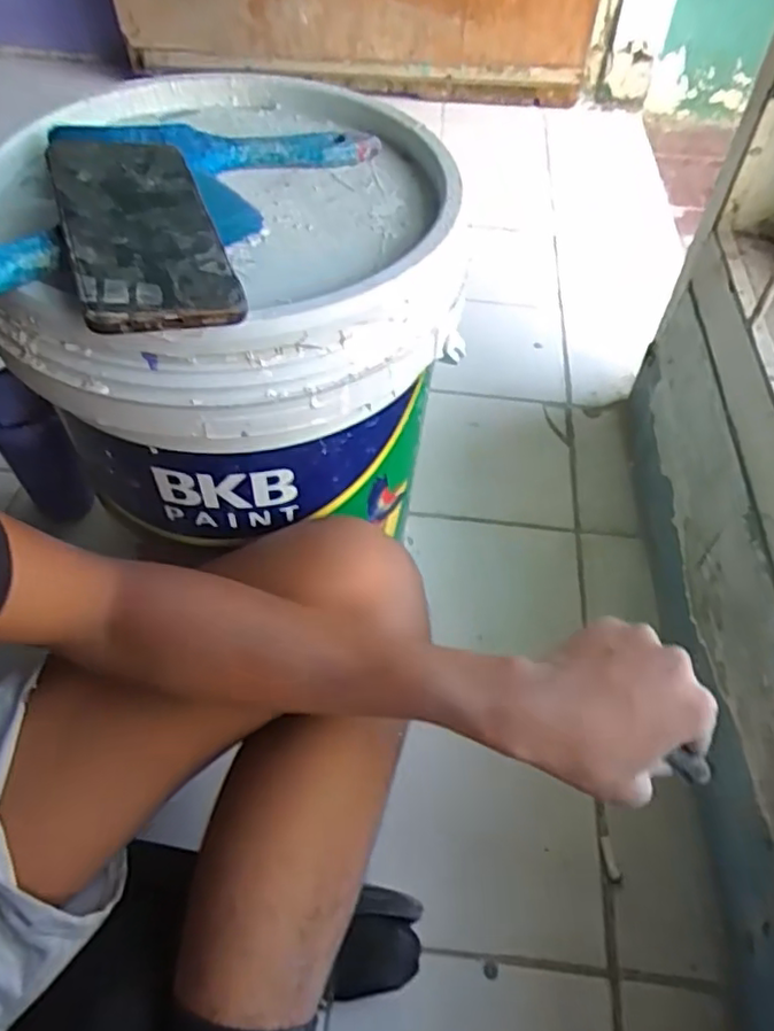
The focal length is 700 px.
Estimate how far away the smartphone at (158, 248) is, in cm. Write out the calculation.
Opposite edges: (50, 142), (244, 316)
Physical size across the line of sight ~ 13.6 cm
Apparent size = sqrt((244 - 50)**2 + (316 - 142)**2) = 261 px
Depth = focal length * physical size / apparent size = 700 * 13.6 / 261 = 36.5 cm
